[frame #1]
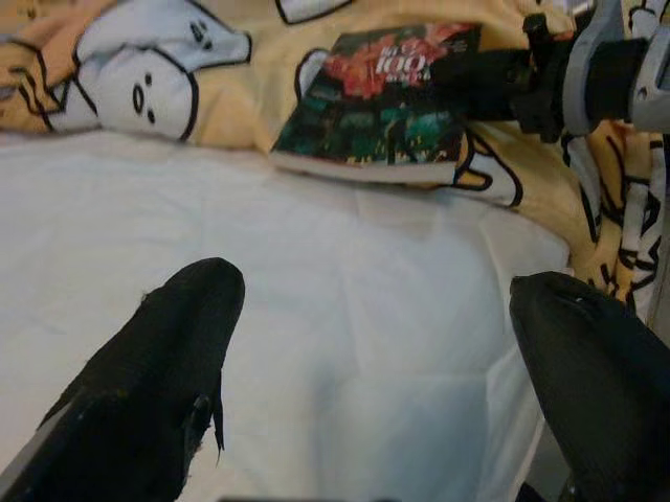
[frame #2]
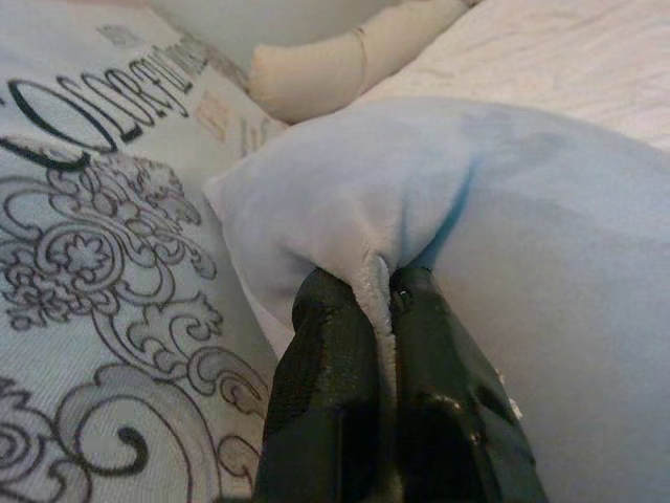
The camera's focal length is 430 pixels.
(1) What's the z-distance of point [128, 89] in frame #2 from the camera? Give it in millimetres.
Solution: 322 mm.
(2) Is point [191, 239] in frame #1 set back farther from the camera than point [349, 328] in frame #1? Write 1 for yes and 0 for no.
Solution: 1
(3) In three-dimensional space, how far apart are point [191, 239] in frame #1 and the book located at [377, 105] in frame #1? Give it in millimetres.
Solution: Best guess: 180 mm.
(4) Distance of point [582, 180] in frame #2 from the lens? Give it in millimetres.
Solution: Somewhere near 117 mm.
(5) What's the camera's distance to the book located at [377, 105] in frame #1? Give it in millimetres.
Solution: Somewhere near 347 mm.
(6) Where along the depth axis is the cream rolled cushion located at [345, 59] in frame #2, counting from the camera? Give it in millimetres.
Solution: The depth is 898 mm.
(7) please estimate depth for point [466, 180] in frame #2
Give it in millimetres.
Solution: It's 116 mm away.
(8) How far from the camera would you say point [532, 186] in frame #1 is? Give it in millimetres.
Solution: It's roughly 326 mm from the lens.
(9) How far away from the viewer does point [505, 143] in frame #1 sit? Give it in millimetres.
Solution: Close to 343 mm.
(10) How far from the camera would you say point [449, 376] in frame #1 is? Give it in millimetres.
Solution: About 265 mm from the camera.
